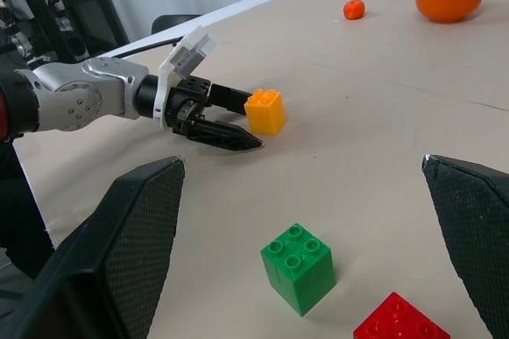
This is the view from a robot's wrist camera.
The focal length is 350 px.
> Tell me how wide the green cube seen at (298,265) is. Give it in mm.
46 millimeters
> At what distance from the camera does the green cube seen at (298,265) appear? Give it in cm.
18.8 centimeters
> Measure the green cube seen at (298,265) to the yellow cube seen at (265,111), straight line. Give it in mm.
191 millimeters
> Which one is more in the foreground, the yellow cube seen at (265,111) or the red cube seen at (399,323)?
the red cube
